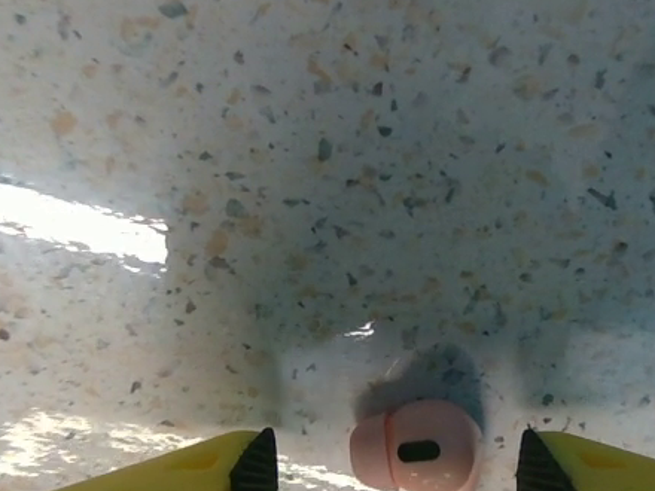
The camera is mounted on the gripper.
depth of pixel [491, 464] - 4.1 inches
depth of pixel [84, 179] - 3.4 inches
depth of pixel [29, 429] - 4.2 inches
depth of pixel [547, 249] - 3.4 inches
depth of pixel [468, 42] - 3.0 inches
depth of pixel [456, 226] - 3.4 inches
